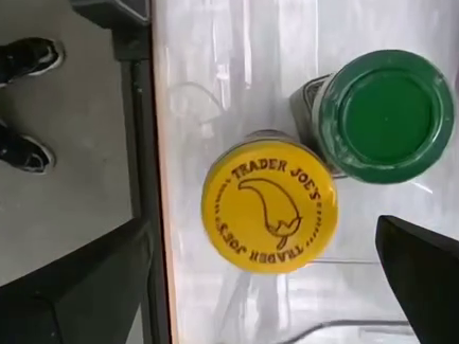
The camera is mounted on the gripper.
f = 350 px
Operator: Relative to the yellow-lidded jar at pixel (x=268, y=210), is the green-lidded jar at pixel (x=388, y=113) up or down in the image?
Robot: up
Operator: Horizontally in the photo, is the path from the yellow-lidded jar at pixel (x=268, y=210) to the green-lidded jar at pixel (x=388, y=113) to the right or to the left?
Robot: right
